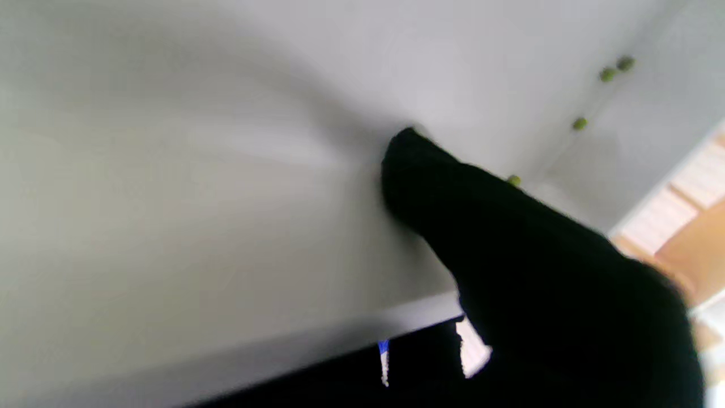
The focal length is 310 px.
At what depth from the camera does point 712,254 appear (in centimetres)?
26.2

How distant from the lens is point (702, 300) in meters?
0.260

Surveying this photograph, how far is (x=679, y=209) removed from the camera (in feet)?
0.958

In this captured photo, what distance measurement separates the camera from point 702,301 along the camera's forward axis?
0.852 ft

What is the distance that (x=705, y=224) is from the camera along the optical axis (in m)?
0.273

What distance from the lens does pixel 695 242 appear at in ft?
0.900

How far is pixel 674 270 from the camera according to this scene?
0.280m
